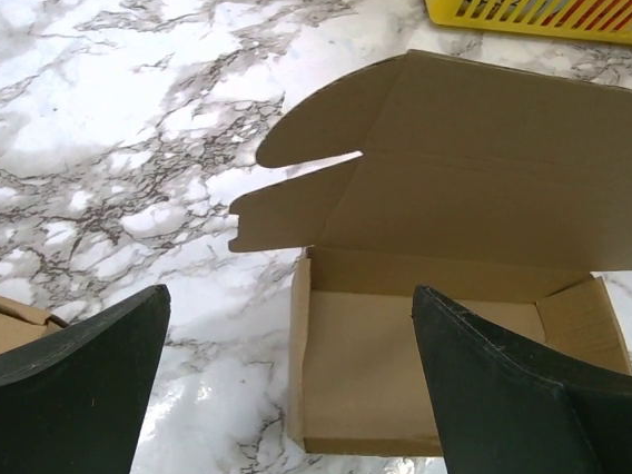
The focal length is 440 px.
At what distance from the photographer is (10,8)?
1.050 feet

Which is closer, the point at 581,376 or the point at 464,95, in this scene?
the point at 581,376

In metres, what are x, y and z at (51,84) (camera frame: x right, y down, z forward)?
(-0.187, -0.108, 0.302)

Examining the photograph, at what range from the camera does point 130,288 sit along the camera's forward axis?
259mm

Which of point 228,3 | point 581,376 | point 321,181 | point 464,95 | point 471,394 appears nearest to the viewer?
point 581,376

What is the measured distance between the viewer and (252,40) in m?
0.353

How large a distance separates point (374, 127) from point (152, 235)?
0.184 metres

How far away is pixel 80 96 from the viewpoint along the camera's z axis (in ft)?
0.992

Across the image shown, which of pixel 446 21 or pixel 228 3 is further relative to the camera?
pixel 446 21

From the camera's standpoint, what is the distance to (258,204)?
0.183 meters

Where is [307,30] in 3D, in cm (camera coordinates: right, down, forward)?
(-0.7, -17.5, 37.0)

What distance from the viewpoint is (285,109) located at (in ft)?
1.092

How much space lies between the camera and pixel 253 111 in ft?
1.069

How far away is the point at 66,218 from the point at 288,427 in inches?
7.28

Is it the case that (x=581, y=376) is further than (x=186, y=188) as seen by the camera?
No

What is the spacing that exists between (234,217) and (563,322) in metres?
0.226

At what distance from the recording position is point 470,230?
0.683ft

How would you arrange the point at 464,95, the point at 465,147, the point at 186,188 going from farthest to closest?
the point at 186,188 > the point at 465,147 > the point at 464,95

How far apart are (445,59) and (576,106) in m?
0.047

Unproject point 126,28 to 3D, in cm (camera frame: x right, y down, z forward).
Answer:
(-14.7, -16.1, 33.3)

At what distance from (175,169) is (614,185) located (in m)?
0.248

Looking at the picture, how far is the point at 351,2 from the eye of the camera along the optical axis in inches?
15.50

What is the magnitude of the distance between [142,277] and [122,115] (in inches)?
4.79
